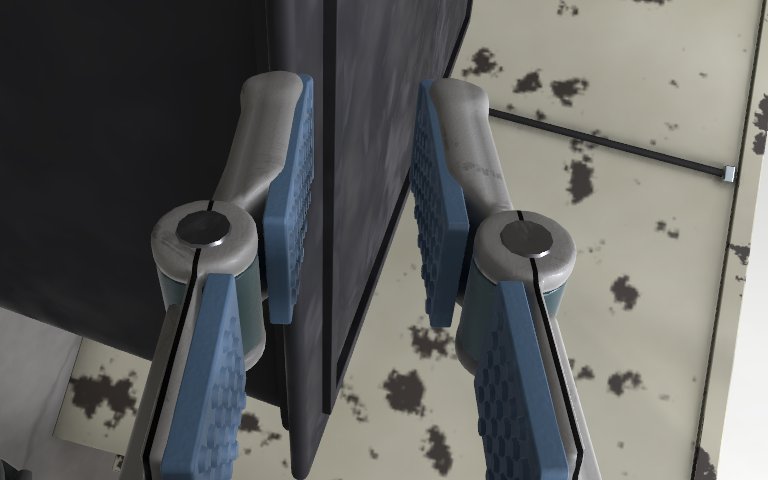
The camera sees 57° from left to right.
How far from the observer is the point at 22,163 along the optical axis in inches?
9.81

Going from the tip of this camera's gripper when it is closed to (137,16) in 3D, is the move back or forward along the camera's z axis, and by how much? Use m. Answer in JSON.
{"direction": "forward", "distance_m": 0.057}

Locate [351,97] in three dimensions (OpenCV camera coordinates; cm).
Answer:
(-1.1, -4.8, 24.0)

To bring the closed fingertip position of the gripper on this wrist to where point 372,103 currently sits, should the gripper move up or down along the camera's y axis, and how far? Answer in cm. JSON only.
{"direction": "up", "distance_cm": 4.0}

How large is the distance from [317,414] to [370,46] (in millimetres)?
154

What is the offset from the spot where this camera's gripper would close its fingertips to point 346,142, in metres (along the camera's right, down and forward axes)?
(-0.009, -0.021, 0.112)

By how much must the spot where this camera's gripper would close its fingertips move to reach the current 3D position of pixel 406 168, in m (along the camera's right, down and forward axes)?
(0.017, -0.029, 0.288)

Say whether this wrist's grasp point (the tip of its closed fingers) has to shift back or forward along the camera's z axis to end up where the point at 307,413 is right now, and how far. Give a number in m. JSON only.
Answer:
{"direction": "forward", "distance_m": 0.146}

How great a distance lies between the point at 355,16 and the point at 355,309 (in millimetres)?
161

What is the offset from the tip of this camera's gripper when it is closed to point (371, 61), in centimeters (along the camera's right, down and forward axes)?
(-0.1, -5.2, 12.4)

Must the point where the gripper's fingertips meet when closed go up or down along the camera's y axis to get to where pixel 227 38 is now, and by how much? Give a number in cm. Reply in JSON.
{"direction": "up", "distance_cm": 4.0}

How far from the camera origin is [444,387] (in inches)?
25.80

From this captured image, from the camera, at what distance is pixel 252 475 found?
65.5 cm

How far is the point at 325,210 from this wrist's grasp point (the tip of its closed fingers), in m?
0.099

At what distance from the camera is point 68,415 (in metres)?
0.683

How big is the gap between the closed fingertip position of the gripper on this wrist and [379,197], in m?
0.210

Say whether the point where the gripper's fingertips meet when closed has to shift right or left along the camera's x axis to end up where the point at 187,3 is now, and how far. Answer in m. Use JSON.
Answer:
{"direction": "left", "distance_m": 0.047}

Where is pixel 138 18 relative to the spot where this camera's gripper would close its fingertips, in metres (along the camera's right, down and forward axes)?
(-0.063, -0.047, 0.057)

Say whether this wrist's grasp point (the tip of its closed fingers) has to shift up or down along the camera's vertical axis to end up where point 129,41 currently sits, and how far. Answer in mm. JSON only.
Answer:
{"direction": "up", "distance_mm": 42}

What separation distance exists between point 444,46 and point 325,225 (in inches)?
11.21
